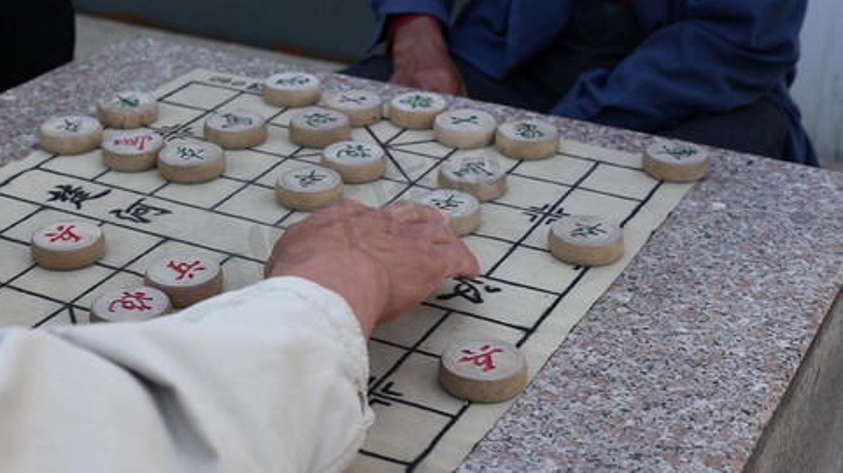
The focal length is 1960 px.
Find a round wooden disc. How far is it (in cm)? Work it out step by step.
Position in the image: (482, 370)
Opposite edges: (439, 368), (526, 372)
Size in the image = sqrt((526 - 439)^2 + (372 - 368)^2) = 87 px
Real size ≈ 5.0 cm
Depth = focal length * real size / size in the image = 1960 * 5.0 / 87 = 112.6 cm
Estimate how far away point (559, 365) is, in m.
1.150
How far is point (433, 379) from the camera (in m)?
1.139
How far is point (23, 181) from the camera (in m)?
1.383
